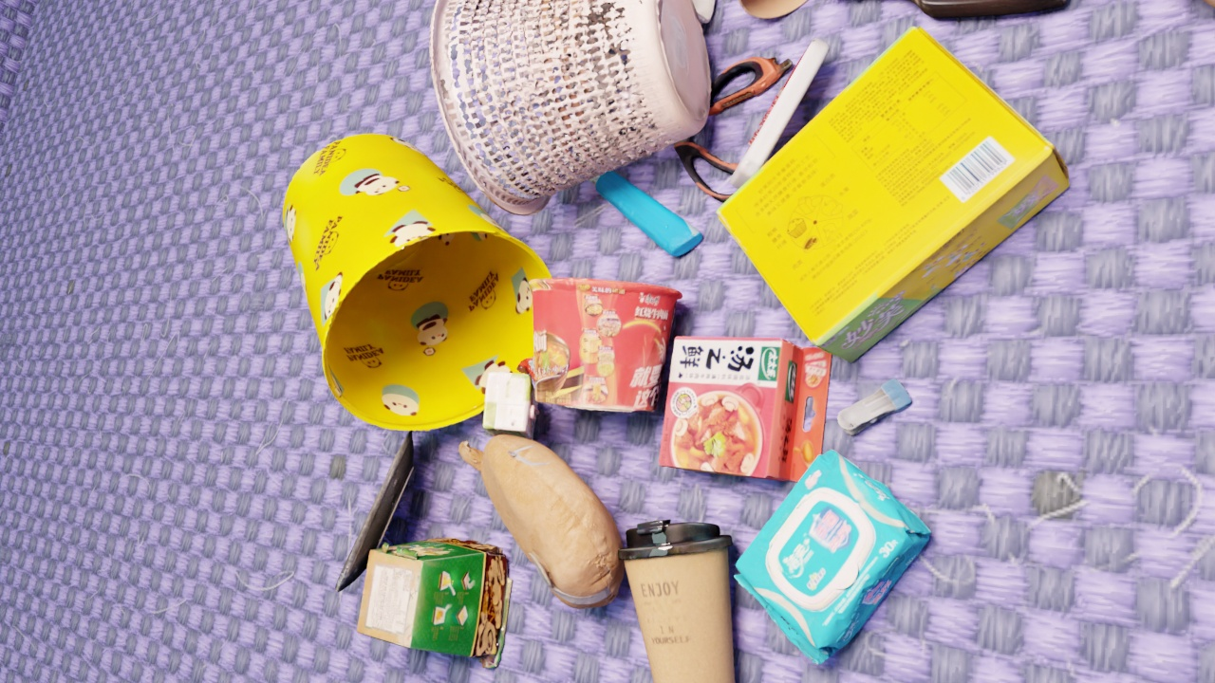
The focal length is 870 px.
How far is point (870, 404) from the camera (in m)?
0.655
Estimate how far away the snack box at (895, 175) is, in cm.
67.1
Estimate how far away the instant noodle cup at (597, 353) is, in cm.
77.1
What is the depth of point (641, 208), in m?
0.846
